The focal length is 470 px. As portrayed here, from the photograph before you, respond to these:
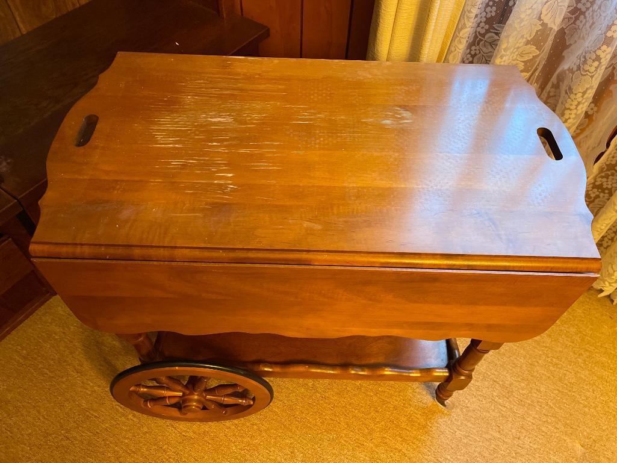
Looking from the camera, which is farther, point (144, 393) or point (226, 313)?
point (144, 393)

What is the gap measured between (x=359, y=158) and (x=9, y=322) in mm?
1103

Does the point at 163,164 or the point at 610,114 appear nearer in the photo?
the point at 163,164

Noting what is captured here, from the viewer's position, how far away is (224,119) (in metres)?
0.89

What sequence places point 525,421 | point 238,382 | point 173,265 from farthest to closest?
point 525,421 > point 238,382 > point 173,265

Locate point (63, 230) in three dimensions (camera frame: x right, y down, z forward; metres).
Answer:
(-0.37, 0.00, 0.71)

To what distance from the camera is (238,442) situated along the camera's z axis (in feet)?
3.83

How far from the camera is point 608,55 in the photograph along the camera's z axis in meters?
1.03

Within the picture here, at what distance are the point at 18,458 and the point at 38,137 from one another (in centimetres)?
77

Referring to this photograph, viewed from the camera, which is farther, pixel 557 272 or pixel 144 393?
pixel 144 393

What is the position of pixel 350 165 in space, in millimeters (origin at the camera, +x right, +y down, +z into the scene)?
(73, -116, 821)

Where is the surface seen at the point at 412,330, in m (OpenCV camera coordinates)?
(0.19, 0.18, 0.84)

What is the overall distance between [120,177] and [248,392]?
1.99ft

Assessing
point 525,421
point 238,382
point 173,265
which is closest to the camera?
point 173,265

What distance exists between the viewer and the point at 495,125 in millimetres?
887

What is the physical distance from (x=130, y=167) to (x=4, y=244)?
576mm

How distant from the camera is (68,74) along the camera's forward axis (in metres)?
1.27

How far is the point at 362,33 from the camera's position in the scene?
142 centimetres

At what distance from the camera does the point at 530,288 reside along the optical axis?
734 mm

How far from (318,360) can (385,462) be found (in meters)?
0.32

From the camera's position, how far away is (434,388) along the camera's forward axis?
4.16 ft

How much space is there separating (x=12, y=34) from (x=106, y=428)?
122cm

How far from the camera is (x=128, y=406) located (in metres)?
1.09
